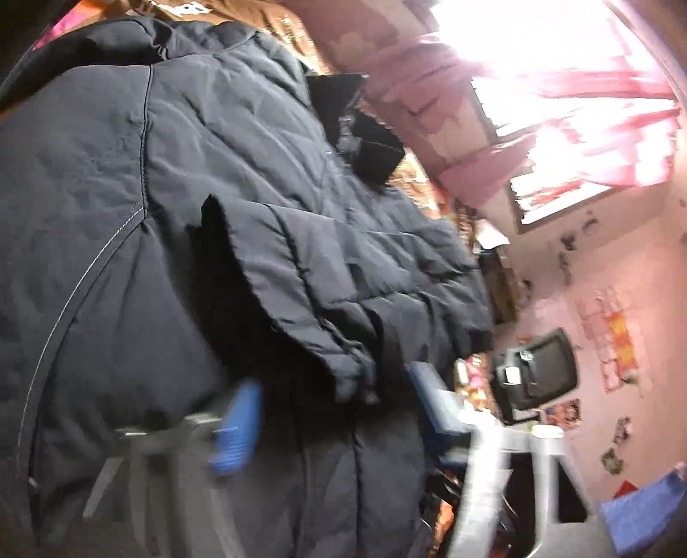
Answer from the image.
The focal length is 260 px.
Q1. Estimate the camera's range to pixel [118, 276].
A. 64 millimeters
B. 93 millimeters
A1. A

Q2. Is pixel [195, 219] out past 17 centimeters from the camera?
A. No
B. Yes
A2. A

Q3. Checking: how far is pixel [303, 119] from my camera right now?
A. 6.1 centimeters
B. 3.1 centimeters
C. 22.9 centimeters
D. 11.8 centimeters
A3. C

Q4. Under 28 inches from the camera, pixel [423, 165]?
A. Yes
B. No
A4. B

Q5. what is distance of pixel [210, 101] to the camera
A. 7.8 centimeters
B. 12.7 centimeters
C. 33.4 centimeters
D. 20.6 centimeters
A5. B

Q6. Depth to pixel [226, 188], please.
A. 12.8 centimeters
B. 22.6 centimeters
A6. A

